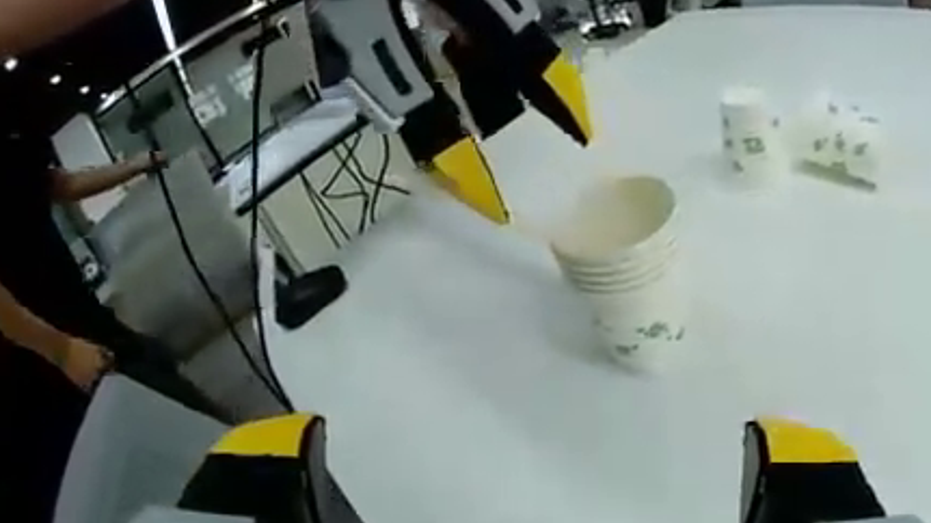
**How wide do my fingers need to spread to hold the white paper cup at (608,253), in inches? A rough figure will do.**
2

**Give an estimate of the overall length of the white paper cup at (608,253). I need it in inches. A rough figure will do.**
4

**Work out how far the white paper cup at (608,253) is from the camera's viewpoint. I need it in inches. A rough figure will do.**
8

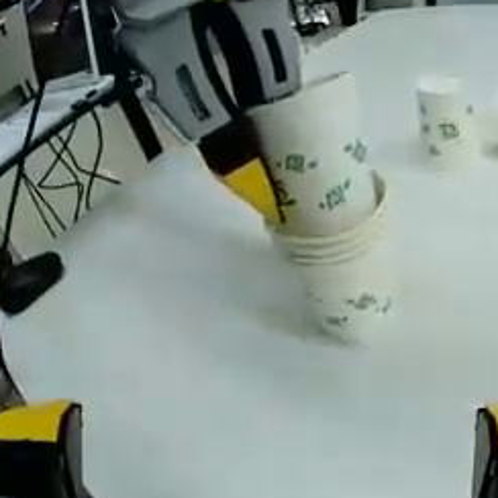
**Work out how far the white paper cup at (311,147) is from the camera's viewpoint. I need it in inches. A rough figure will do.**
8

